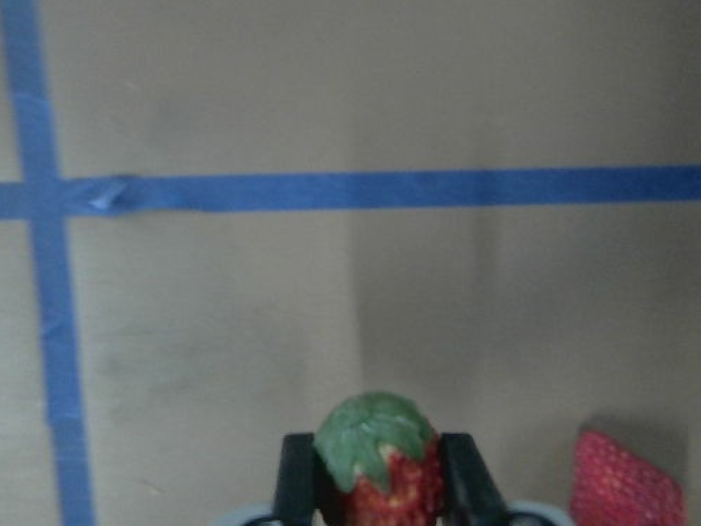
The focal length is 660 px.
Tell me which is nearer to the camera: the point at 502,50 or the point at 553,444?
the point at 502,50

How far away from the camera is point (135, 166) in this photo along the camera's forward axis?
171mm

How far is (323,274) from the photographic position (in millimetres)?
183

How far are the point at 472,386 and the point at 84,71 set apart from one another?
13.7 centimetres

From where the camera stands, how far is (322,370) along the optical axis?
0.622 feet

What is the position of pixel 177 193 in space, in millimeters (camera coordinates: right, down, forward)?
(-46, -19, 174)

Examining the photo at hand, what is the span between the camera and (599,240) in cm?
18.8

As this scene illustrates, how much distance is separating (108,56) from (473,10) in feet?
0.312

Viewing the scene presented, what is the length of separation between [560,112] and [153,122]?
109 mm

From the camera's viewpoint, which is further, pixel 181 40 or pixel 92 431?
pixel 92 431

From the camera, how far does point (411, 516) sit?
0.139 m

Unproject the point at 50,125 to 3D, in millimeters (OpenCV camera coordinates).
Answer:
(-78, -36, 167)

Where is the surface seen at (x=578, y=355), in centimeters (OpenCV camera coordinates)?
(6.7, 2.7, 19.6)

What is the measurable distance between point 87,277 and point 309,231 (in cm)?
6.2

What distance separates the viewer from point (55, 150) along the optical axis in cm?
16.8

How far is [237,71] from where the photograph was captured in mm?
168

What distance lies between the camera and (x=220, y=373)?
0.613ft

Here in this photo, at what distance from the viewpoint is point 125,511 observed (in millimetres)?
194

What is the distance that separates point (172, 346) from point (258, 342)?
0.95 inches

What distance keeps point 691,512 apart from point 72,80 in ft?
0.730

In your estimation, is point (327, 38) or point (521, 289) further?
point (521, 289)
